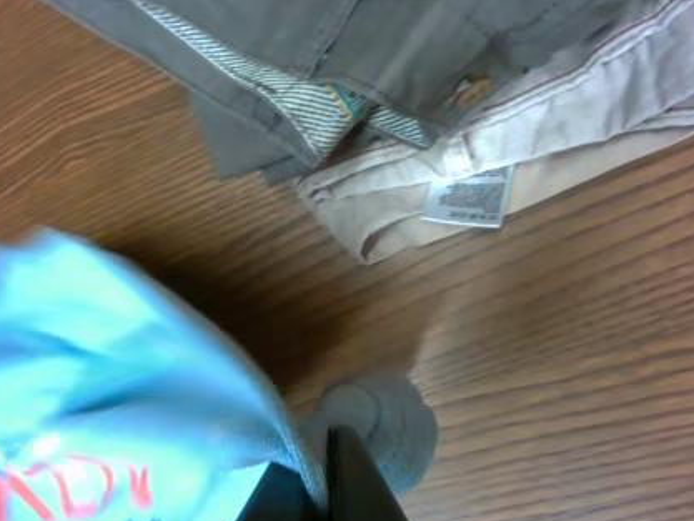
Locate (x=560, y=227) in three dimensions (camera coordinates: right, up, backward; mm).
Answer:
(102, 16, -265)

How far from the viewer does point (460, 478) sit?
287 mm

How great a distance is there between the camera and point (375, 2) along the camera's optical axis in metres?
0.179

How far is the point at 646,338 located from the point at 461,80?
0.535 feet

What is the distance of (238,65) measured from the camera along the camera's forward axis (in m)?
0.205

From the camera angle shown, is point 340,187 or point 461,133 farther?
point 340,187

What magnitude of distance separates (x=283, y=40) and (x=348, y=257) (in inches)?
4.86

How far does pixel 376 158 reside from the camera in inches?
9.67

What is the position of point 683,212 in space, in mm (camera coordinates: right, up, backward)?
(154, 22, -253)

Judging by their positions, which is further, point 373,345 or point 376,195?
point 373,345

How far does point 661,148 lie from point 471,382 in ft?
0.466

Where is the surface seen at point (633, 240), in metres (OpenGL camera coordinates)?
(0.134, 0.009, -0.258)

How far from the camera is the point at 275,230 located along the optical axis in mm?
296

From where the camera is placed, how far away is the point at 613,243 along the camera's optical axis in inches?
10.25

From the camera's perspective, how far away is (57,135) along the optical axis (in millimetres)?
322

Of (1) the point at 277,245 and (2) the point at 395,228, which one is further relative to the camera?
(1) the point at 277,245

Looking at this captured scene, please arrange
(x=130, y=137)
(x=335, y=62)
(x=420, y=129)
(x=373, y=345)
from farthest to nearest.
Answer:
(x=130, y=137) > (x=373, y=345) > (x=420, y=129) > (x=335, y=62)

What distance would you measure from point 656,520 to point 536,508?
0.055 metres

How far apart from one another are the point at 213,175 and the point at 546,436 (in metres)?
0.223

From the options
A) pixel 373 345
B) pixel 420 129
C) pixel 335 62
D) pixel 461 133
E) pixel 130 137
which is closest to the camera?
pixel 335 62

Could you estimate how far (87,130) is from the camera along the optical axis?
31.7 centimetres

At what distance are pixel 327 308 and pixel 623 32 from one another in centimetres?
18.4

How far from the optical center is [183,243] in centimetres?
30.9
